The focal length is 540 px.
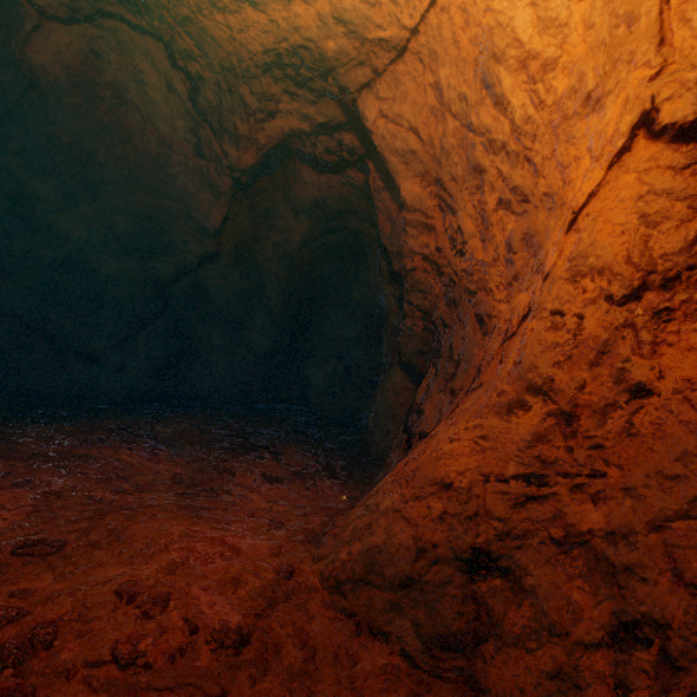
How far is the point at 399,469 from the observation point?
10.6ft

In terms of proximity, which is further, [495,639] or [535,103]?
[535,103]

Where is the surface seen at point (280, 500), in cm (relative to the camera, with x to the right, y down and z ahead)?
(-54, 121, 412)

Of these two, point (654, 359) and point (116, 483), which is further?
point (116, 483)

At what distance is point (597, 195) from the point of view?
2.73m

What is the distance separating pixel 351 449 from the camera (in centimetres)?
612

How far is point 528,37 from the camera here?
359cm

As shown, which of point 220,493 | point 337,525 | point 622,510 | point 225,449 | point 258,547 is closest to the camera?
point 622,510

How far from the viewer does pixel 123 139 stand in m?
6.97

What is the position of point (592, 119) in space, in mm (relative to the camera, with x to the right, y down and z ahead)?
(1294, -1212, 3130)

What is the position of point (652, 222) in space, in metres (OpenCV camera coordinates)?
(1.26, -0.51, 2.42)

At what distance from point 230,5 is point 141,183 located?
2738mm

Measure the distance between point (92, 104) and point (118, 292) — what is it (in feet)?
7.78

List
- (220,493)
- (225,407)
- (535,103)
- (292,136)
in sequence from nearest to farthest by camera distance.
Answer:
(535,103)
(220,493)
(292,136)
(225,407)

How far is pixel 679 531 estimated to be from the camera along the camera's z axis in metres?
1.90

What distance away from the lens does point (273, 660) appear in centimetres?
217

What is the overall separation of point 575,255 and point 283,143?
4.92 meters

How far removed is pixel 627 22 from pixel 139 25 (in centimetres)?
525

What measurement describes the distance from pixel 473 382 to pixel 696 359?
202 centimetres

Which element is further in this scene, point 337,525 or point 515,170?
point 515,170

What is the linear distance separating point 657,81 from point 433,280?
315cm

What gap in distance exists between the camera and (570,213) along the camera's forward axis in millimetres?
3003

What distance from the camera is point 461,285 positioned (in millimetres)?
4951
